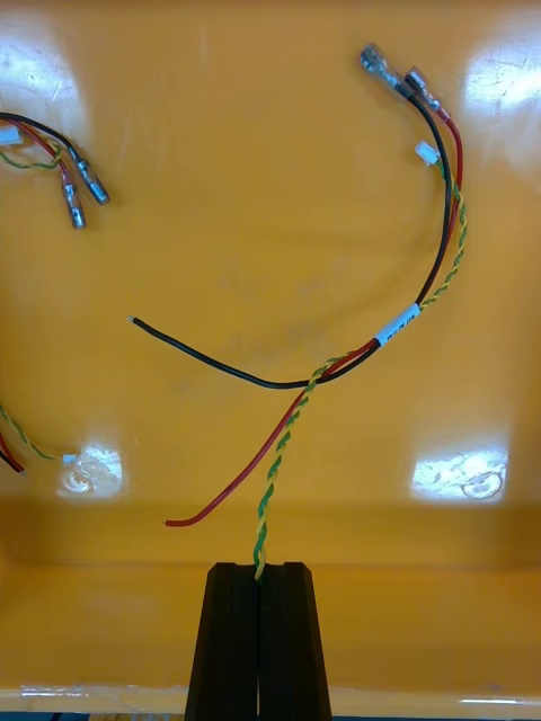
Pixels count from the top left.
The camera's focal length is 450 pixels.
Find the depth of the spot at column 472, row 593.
That's 23.1 centimetres.

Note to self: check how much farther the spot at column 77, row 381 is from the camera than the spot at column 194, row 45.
4.9 centimetres farther.

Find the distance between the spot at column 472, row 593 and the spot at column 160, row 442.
About 18.1 centimetres, straight-line.

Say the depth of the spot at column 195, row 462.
Looks like 21.9 centimetres.

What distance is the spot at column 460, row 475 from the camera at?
22.2 centimetres.

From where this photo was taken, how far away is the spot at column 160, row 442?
Roughly 21.5 centimetres.

